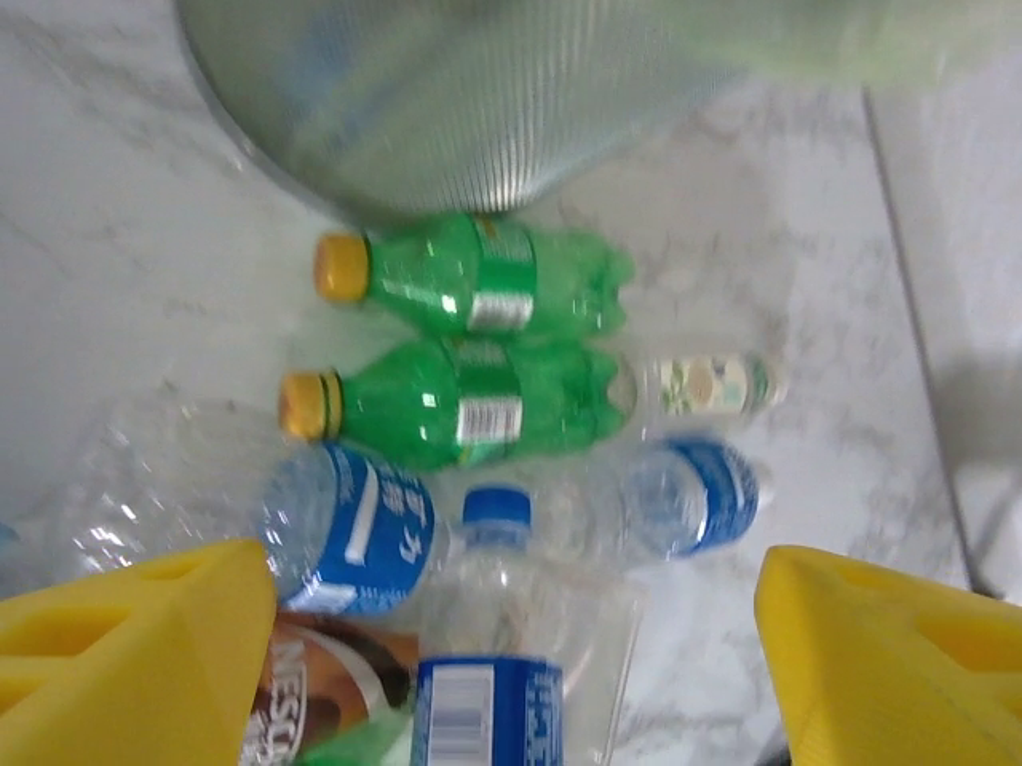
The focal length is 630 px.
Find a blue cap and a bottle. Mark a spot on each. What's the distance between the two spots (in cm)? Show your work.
Blue cap: at (487, 503), depth ~ 26.8 cm
Bottle: at (459, 275), depth ~ 27.7 cm
Gap across the image ~ 10.0 cm
Depth gap = 27.7 - 26.8 = 0.9 cm
Distance = sqrt(gap across the image**2 + depth gap**2) = sqrt(10.0**2 + 0.9**2) = 10.0 cm
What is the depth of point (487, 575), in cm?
27.2
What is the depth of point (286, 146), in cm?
26.9
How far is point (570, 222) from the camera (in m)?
0.391
